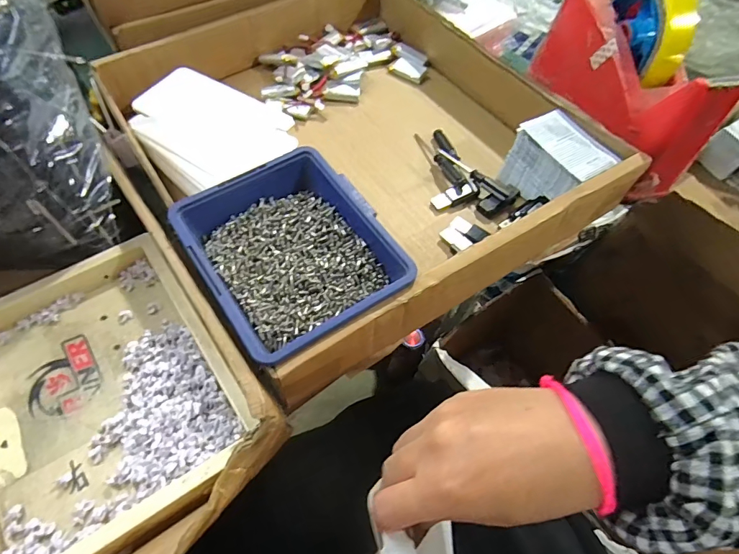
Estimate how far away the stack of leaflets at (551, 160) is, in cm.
35.7
